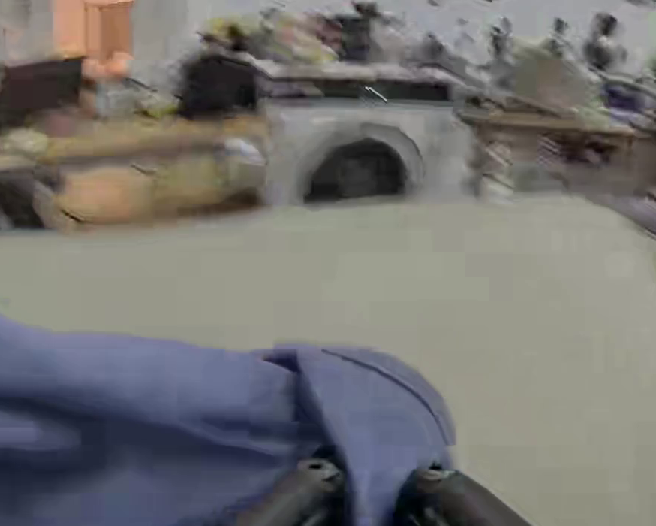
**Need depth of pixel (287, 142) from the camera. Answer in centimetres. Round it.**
The camera is 115 cm from pixel (287, 142).

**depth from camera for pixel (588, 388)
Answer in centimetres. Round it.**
Depth: 43 cm.

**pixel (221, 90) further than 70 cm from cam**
Yep.

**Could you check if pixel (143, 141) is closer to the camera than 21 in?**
Nope.

